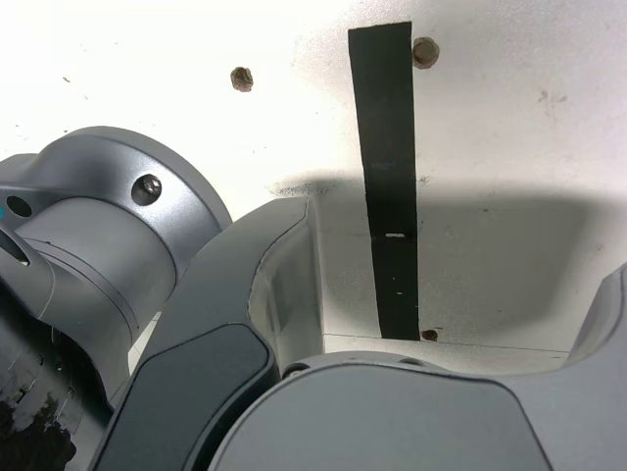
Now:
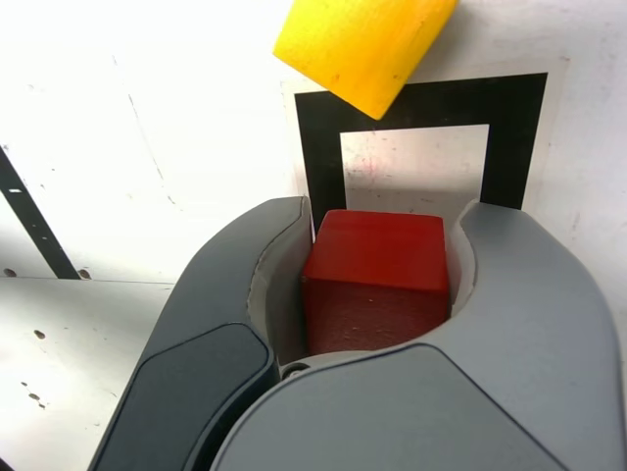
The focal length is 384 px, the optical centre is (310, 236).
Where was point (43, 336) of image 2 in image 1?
hidden
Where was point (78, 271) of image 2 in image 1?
[423, 332]
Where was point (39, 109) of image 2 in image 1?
[532, 128]
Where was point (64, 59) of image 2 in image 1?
out of view
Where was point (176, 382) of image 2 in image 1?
on the gripper
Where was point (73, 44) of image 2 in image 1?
out of view
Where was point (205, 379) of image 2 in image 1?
on the gripper
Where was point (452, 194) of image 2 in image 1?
out of view
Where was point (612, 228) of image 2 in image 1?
out of view
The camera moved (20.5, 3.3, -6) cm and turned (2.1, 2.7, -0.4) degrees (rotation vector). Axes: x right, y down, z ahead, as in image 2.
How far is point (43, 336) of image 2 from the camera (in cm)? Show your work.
Same point in image 1: hidden, so can't triangulate
Depth by eye: about 31.1 cm
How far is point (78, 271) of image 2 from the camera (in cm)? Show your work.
Same point in image 1: (423, 332)
Lens distortion: small
With the camera's turn undone = (423, 332) rotated by (-2.1, -2.7, 0.4) degrees = (404, 347)
Parallax in x = 404 - 78 = 326 px
Pixels from centre = 404 - 310 = 94 px
Depth = (focal length * move right - pixels from centre * move ahead) / parallax = (384 * 20.5 - 94 * (-6)) / 326 = (7872 - (-564)) / 326 = 8436 / 326 = 25.9 cm
